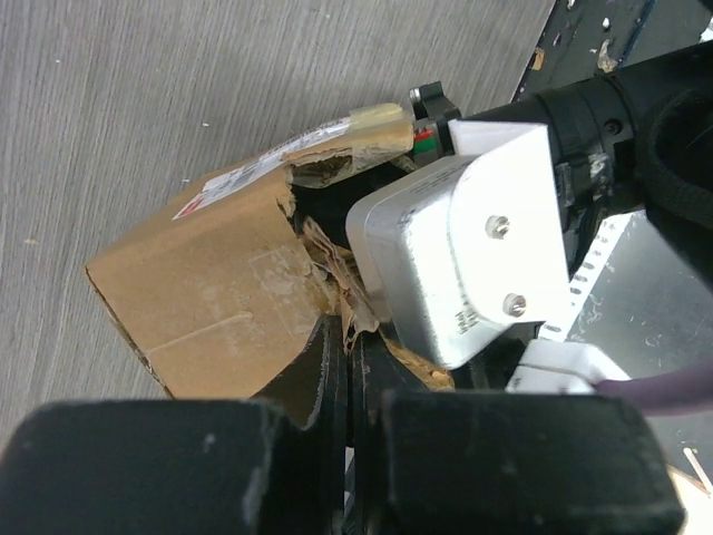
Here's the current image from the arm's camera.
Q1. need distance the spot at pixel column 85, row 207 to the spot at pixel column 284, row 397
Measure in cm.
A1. 23.4 cm

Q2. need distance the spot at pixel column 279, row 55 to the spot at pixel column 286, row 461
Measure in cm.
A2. 25.1 cm

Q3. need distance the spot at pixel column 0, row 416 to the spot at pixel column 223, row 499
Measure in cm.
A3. 34.8 cm

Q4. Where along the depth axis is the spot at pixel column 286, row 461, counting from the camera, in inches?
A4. 1.6 in

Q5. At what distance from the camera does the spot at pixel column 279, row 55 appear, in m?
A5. 0.246 m

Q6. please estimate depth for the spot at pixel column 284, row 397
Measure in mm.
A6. 78 mm

